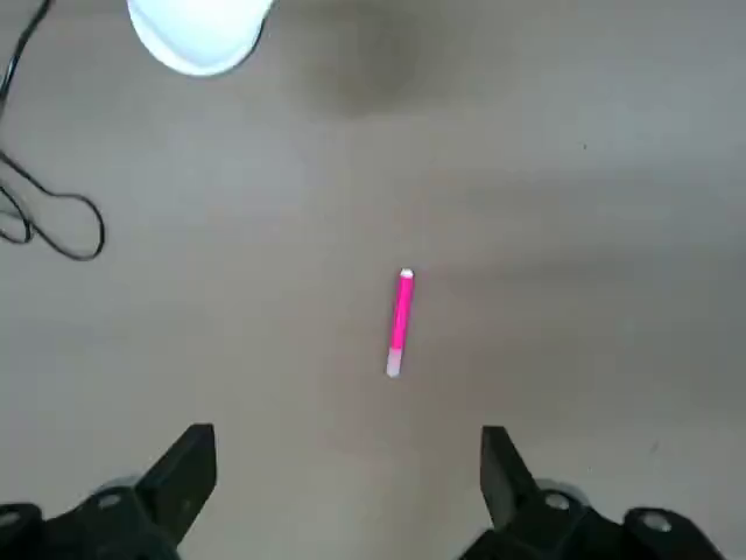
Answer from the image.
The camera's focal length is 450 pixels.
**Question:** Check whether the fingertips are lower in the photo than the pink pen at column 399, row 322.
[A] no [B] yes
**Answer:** [B]

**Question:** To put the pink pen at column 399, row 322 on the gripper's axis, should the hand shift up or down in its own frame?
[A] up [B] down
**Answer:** [B]

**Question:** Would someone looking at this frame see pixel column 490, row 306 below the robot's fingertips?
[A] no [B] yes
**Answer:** [A]

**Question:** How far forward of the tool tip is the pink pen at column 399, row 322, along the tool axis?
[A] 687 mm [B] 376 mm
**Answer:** [B]

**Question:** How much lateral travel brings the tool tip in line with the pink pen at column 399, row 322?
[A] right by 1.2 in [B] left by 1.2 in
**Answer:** [A]

